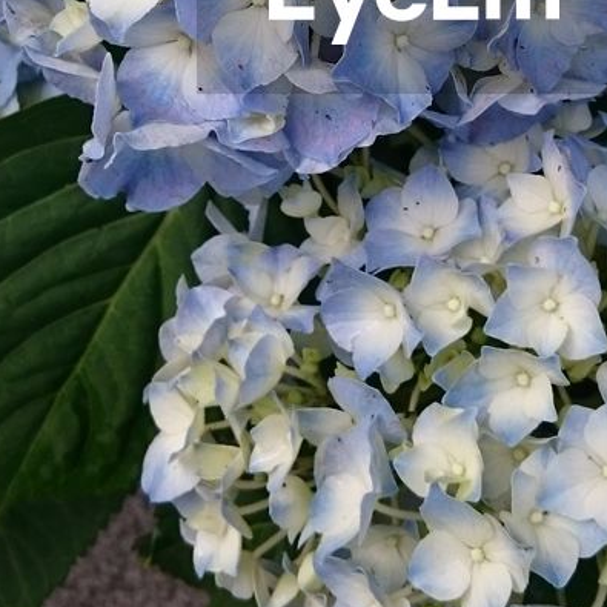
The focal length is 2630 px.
When you look at this photo, can you tell me which of the two, the green leaf at (40, 314) or the point at (246, 96), is positioned farther away from the camera that took it?
A. the point at (246, 96) B. the green leaf at (40, 314)

B

Next, the distance between the point at (406, 57) and the green leaf at (40, 314).
A. 29.7 cm B. 14.9 cm C. 59.1 cm D. 7.5 cm

B

distance from camera to the point at (406, 57)?
A. 15.7 cm B. 56.8 cm C. 29.8 cm D. 8.2 cm

B

What distance separates the point at (183, 36) from the camera?
A. 56.0 cm B. 105.3 cm

A

Distance of the point at (249, 62) from the lens?
A. 37.6 cm B. 55.0 cm C. 117.3 cm D. 80.3 cm

B

